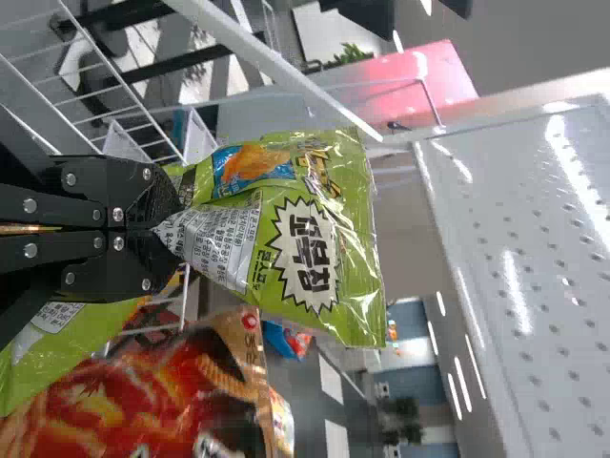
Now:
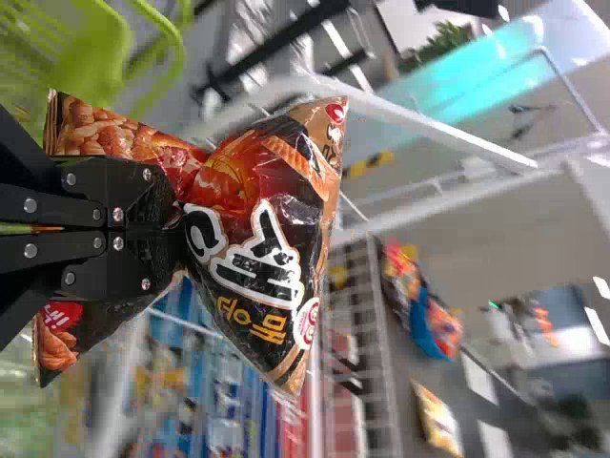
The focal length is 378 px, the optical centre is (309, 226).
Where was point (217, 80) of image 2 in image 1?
[92, 22]
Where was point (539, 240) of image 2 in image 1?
[395, 252]
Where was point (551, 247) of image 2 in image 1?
[404, 259]
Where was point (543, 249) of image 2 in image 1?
[397, 260]
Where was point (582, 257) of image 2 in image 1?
[427, 271]
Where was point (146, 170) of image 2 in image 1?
on the gripper
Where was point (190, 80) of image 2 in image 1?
[54, 10]
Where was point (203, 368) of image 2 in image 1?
out of view
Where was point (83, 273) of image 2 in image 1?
on the gripper
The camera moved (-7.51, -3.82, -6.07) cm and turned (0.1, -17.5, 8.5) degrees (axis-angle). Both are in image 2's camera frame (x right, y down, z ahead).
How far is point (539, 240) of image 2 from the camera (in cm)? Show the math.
Same point in image 1: (395, 252)
Lens distortion: small
With the camera's turn undone = (395, 252) rotated by (-0.1, 17.5, -8.5) degrees = (533, 232)
Shift in y = 232 - 240 = -8 px, too small to triangulate
Depth ≈ 157.0 cm
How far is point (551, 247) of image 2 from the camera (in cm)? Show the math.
Same point in image 1: (404, 259)
Lens distortion: small
With the camera's turn undone = (404, 259) rotated by (-0.1, 17.5, -8.5) degrees = (546, 239)
Shift in y = 239 - 247 = -8 px, too small to triangulate
Depth ≈ 160.0 cm
